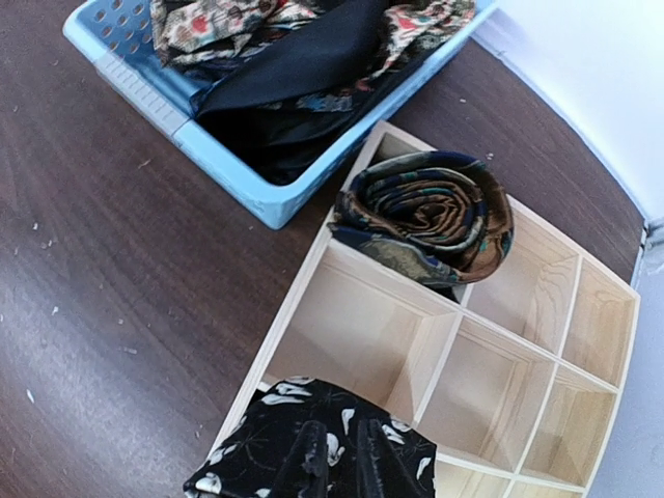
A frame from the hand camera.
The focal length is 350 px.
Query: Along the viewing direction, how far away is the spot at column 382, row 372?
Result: ~220 millimetres
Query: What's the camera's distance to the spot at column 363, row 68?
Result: ~203 millimetres
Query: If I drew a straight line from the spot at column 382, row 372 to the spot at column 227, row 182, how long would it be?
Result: ~153 millimetres
